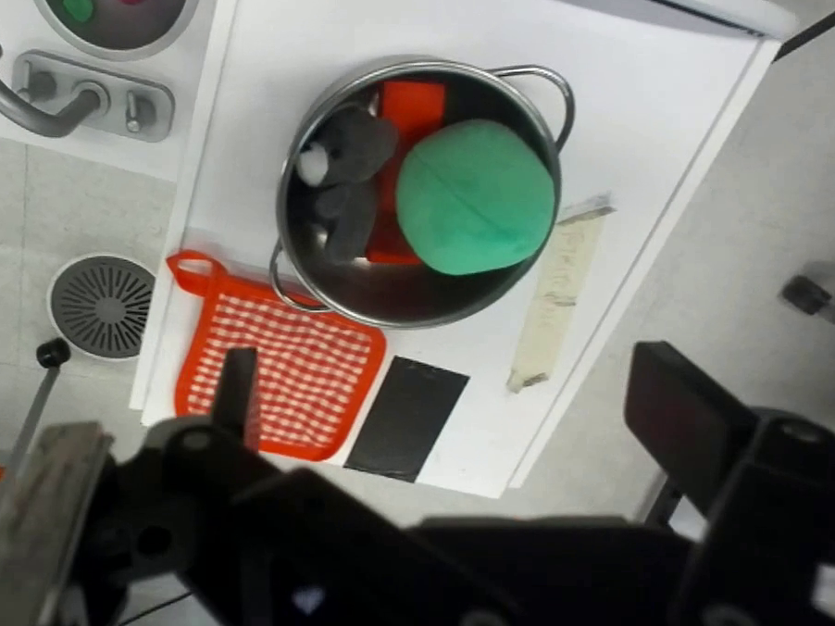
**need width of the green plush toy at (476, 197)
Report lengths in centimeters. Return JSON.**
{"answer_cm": 6.3}

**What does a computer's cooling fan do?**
It moves air through the computer to keep its parts from overheating.

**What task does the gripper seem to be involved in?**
It seems to be putting soft objects into a pot or taking them out.

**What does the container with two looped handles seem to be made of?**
It seems to be made of shiny metal, probably stainless steel.

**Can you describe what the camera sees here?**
A metal pot with two handles sits on a white surface, holding a rounded green object, a grey plush toy and something flat and red. A red and white checked pot holder and a black rectangle are near the pot, and part of a toy-like sink with a faucet is at the upper left. Dark gripper parts fill the bottom of the view.

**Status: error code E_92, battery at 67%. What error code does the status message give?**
The error code is E_92.

